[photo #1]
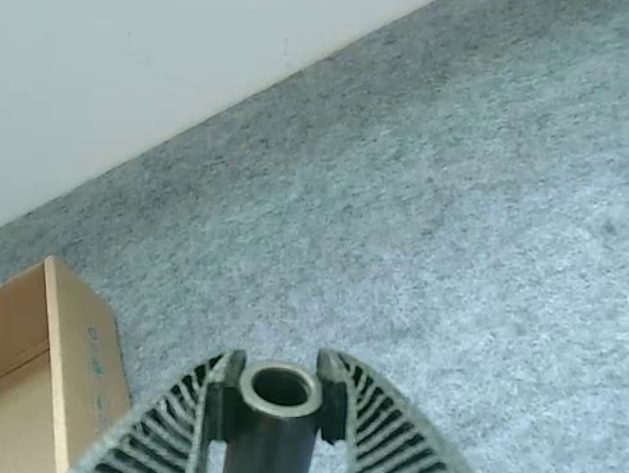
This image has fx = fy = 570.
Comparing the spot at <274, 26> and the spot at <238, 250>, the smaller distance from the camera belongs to the spot at <238, 250>.
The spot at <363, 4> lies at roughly 41.9 cm from the camera.
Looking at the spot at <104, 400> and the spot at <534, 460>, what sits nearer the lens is the spot at <534, 460>.
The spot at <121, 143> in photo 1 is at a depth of 43.2 cm.
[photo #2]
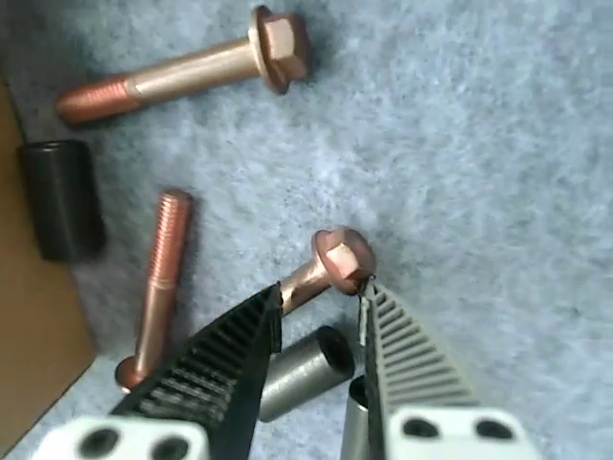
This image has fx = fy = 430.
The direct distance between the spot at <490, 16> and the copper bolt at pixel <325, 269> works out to 7.5 cm.
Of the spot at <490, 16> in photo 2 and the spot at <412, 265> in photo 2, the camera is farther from the spot at <412, 265> in photo 2.
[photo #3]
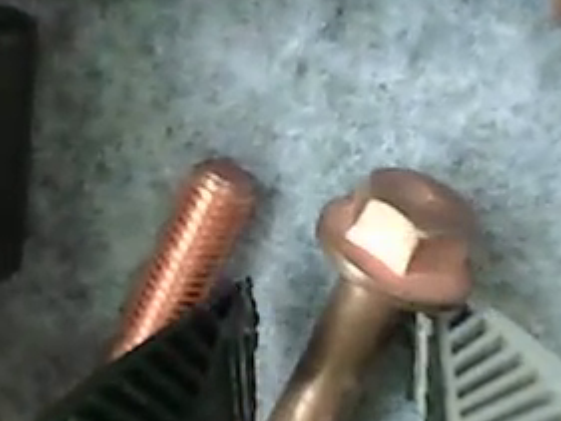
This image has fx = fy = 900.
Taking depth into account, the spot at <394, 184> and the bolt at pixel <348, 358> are 2.5 cm apart.
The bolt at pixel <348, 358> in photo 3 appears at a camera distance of 12.0 cm.
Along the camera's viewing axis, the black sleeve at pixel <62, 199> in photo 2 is 12.7 cm out.
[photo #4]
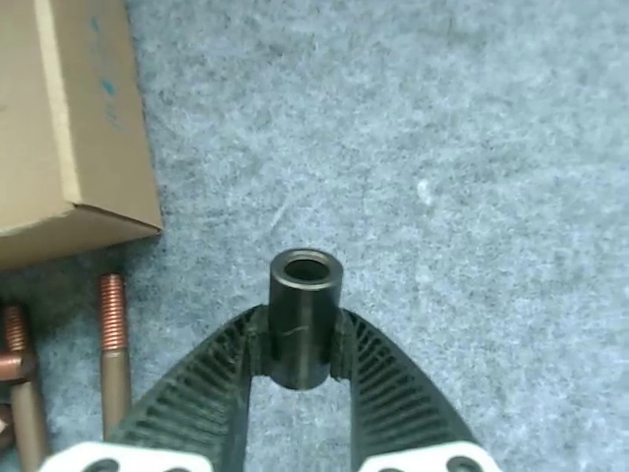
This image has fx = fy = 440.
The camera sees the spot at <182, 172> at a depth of 17.4 cm.
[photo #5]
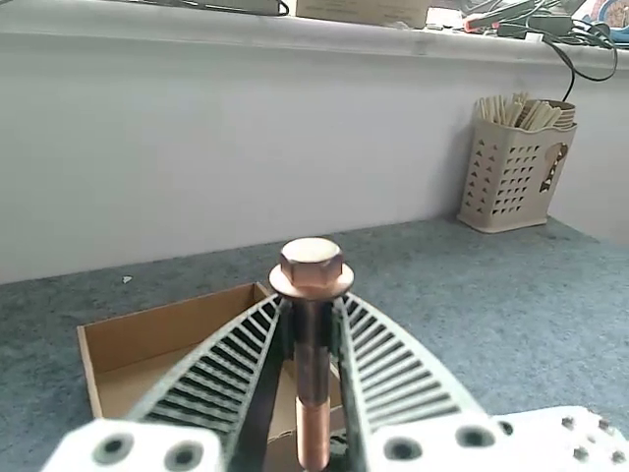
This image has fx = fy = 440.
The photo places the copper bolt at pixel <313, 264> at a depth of 11.6 cm.
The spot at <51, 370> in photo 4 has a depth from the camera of 16.9 cm.
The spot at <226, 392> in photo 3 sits 12.0 cm from the camera.
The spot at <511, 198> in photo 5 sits 68.2 cm from the camera.
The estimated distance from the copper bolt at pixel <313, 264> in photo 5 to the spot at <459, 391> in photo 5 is 4.7 cm.
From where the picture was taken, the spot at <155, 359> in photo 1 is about 28.8 cm away.
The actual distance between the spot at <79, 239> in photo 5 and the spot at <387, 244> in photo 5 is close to 38.2 cm.
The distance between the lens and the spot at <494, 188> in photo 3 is 11.6 cm.
